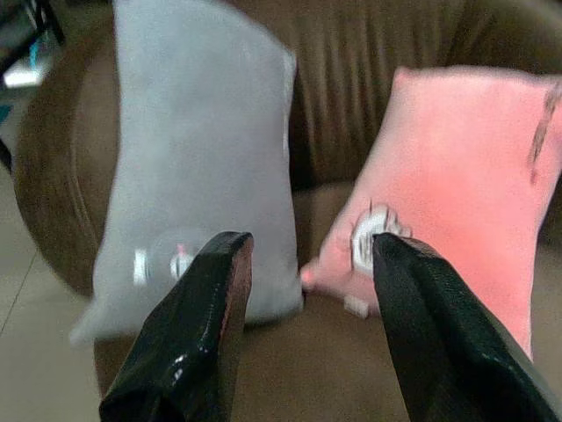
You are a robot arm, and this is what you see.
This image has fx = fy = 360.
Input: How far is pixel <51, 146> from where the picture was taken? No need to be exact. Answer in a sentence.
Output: The depth is 43 centimeters.
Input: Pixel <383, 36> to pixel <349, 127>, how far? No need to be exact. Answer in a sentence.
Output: I'd say 15 centimeters.
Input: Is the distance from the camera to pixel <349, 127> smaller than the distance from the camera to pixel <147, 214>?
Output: No.
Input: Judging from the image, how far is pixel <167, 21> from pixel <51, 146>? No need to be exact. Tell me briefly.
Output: Around 20 centimeters.
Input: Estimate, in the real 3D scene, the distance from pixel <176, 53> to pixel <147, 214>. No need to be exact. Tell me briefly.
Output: Somewhere around 19 centimeters.
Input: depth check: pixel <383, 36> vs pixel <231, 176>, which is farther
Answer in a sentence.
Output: My answer is pixel <383, 36>.
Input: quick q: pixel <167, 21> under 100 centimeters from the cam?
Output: Yes.
